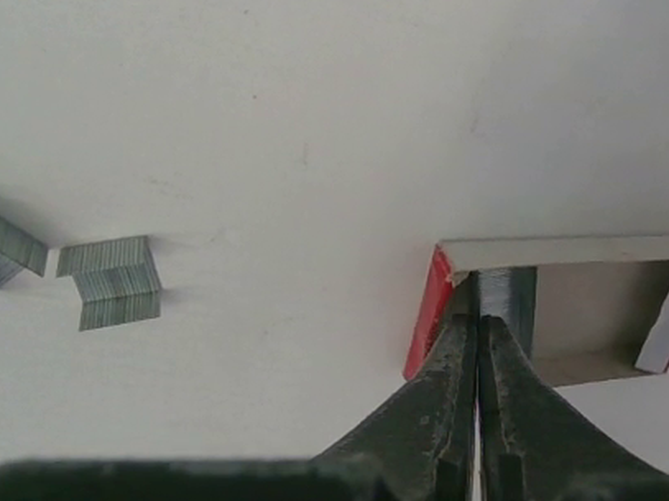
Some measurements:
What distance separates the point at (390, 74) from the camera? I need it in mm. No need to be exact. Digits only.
117
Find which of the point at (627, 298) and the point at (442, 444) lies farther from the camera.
point at (627, 298)
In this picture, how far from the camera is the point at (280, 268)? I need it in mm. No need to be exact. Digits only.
138
